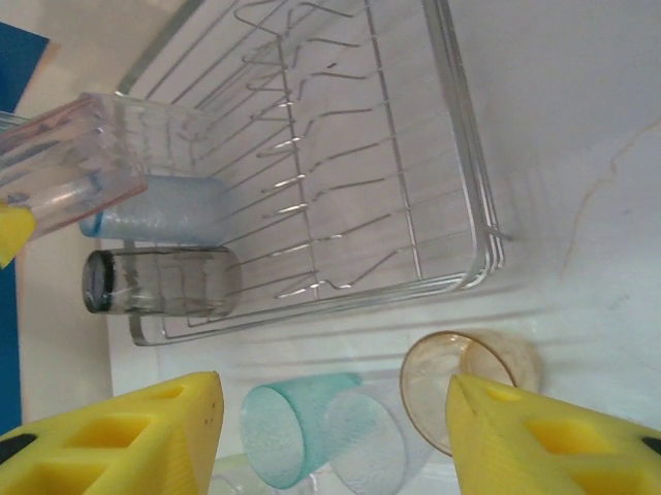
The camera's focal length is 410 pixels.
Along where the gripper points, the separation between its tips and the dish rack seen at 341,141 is 32.6 centimeters.
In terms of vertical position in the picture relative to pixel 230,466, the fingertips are further up.
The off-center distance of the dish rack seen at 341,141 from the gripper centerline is 0.8 centimeters right.
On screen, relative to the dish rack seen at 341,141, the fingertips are lower.
